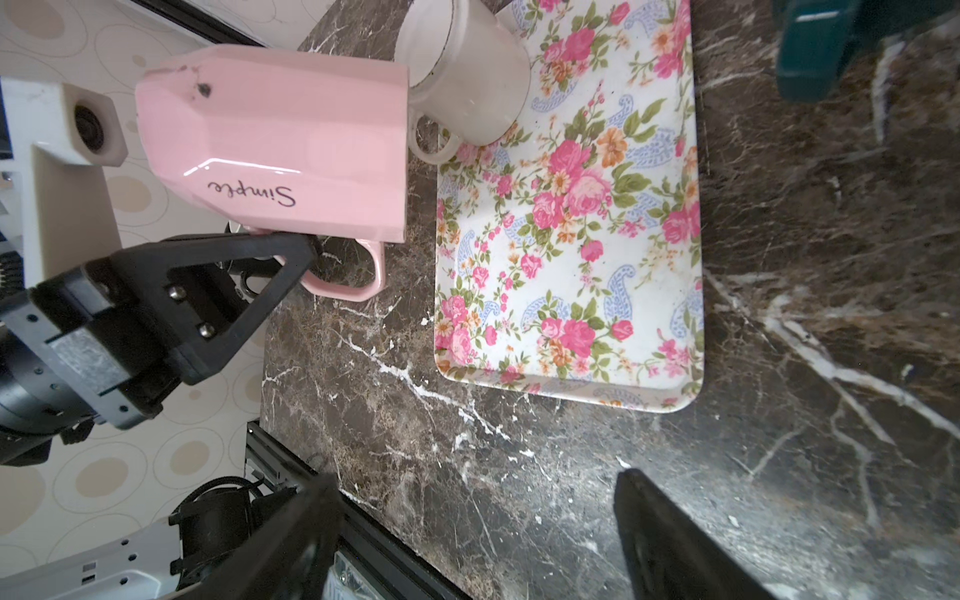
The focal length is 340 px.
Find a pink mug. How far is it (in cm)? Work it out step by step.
Position in the image: (275, 132)
Edges: (148, 159), (406, 184)
Span in the image = √((406 − 148)² + (184 − 159)²) = 259 px
True span ≈ 10.7 cm
Depth = focal length × true span ÷ span in the image = 340 × 10.7 ÷ 259 = 14.0 cm
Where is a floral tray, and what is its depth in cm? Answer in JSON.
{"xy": [571, 288], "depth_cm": 24.1}
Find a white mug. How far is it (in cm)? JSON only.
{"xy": [468, 61], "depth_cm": 23.2}
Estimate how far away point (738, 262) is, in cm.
18.2
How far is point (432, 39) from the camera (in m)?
0.235
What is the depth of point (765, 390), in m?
0.171
